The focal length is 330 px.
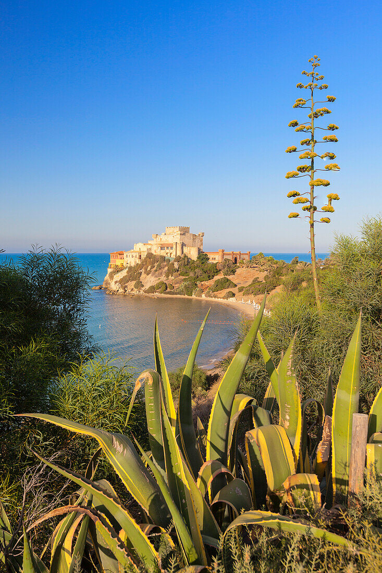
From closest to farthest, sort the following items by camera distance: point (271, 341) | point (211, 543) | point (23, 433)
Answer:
point (211, 543) < point (23, 433) < point (271, 341)

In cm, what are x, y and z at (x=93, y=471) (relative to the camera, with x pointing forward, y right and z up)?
(195, -58, -110)

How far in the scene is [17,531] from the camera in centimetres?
138

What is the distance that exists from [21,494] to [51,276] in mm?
3424

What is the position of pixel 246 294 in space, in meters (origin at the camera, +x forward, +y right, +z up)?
(49.44, 8.30, -1.21)

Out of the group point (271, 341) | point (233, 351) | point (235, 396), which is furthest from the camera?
point (233, 351)

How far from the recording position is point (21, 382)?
3.61 m

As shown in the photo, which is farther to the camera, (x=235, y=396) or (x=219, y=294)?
(x=219, y=294)

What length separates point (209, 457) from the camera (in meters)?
1.93

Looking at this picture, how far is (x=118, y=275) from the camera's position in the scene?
6969cm

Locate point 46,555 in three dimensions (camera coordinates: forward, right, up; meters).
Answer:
(2.23, -0.98, -1.82)

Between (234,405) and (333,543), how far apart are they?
1.00 meters

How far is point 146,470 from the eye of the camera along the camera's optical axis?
5.21 feet

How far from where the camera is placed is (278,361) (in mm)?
8430

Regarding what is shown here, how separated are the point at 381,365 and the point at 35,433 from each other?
21.2ft

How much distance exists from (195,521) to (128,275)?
6751 cm

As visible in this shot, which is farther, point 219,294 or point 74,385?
point 219,294

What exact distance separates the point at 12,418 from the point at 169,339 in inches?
1138

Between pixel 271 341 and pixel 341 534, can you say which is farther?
pixel 271 341

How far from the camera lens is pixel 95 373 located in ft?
12.0

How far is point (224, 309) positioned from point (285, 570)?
44265mm

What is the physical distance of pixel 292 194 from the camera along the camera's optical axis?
11.3 meters

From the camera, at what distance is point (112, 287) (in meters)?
68.8
